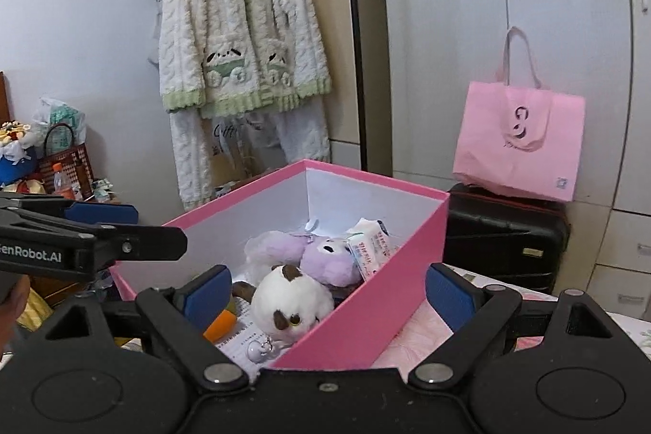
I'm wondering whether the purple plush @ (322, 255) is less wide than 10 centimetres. Yes.
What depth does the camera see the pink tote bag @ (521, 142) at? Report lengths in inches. Approx. 30.1 inches.
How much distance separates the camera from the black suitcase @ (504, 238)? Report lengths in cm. Approx. 76.1 centimetres.
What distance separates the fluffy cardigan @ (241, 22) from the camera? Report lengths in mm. Approx. 951 millimetres.
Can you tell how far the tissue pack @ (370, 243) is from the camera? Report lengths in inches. Approx. 12.7 inches.
